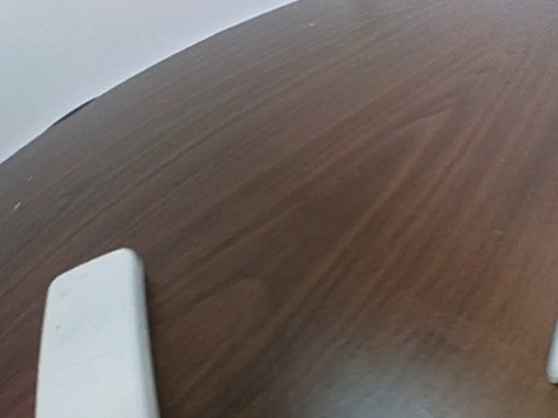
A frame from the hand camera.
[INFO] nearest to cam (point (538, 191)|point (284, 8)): point (538, 191)
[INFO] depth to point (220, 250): 19.8 cm
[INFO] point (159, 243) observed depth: 21.5 cm
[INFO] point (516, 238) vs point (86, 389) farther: point (516, 238)
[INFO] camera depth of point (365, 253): 17.4 cm
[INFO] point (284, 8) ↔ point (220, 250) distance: 55.1 cm
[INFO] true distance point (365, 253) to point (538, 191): 10.1 cm
